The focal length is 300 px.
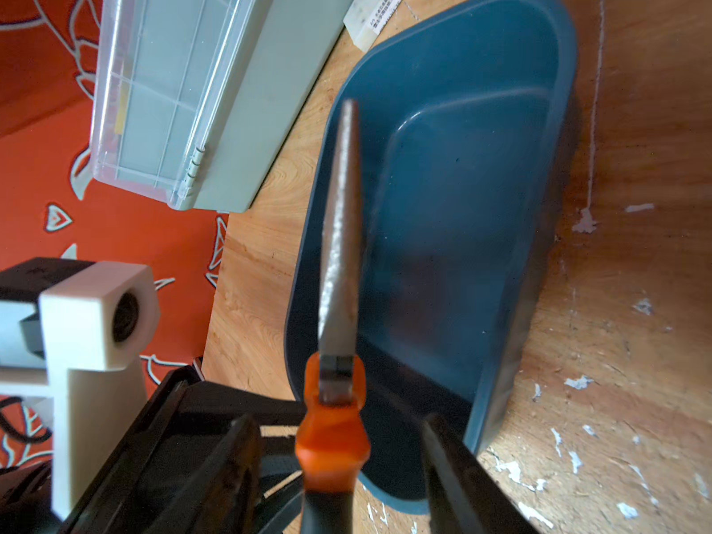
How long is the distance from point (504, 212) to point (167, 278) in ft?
2.033

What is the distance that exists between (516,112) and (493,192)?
4.8 centimetres

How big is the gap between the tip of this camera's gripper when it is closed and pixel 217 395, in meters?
0.075

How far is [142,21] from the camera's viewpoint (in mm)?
268

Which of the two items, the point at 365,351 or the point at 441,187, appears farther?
the point at 365,351

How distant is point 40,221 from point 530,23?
66.8 centimetres

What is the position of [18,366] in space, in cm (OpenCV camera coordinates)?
(-12.9, 3.5, 10.7)

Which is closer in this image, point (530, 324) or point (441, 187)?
point (530, 324)

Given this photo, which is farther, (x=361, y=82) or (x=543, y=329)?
(x=361, y=82)

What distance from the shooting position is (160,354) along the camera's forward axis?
0.610 meters

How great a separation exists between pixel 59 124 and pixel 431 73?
573mm

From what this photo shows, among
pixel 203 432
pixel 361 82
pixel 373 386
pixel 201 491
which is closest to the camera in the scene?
pixel 201 491

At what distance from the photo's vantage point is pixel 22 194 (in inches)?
16.97

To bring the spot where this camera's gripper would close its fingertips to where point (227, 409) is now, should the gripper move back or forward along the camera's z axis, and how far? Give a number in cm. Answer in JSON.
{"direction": "forward", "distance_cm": 4.1}

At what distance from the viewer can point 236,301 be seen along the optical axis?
20.12 inches

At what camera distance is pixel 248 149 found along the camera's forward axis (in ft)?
1.342

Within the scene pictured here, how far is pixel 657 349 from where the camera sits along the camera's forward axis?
0.142 metres

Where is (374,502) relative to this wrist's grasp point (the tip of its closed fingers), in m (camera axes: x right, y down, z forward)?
(0.019, 0.128, 0.149)

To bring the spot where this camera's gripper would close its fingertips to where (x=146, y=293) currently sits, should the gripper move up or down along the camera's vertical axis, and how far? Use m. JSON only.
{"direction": "up", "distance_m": 0.038}

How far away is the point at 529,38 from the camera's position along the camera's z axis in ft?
0.518

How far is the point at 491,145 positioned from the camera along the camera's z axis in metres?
0.204

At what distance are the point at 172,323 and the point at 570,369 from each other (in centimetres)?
67.3

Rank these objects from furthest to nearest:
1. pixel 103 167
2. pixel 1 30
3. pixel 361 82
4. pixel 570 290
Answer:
pixel 1 30
pixel 103 167
pixel 361 82
pixel 570 290

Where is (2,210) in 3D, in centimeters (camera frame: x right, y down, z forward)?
(-53.9, -8.0, 42.1)

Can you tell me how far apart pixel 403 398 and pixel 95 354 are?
195mm

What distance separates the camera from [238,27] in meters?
0.292

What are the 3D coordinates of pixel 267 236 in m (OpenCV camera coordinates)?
(-0.137, -0.044, 0.448)
